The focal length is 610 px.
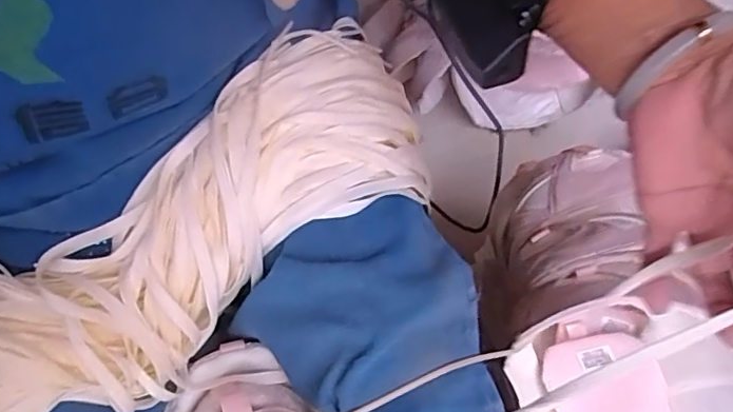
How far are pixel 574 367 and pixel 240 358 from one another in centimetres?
25.0

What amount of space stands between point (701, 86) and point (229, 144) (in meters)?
0.24

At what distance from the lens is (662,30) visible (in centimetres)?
30.0

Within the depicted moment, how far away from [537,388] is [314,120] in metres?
0.26

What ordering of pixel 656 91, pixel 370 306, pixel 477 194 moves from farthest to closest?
pixel 477 194, pixel 370 306, pixel 656 91

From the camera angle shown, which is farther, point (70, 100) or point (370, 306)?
point (370, 306)

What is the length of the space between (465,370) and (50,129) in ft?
0.85

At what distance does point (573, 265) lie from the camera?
447mm

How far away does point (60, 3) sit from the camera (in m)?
0.25

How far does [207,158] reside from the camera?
348 mm

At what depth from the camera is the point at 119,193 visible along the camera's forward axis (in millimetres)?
342

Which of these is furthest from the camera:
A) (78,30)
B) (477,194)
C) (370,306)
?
(477,194)

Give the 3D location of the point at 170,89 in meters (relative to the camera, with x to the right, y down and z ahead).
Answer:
(-0.098, -0.058, 0.300)

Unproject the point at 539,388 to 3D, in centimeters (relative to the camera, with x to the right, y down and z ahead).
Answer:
(12.8, 13.7, 45.7)

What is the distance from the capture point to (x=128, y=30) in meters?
0.27

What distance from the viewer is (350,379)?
0.34 m

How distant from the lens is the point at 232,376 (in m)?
0.36

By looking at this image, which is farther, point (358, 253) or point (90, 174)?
point (358, 253)

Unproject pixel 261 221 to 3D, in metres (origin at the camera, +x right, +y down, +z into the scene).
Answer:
(-0.064, 0.010, 0.361)

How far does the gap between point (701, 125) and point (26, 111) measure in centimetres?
30.8

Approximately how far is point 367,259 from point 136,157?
0.14m

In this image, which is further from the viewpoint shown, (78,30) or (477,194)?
(477,194)

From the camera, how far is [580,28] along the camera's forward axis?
32.5cm
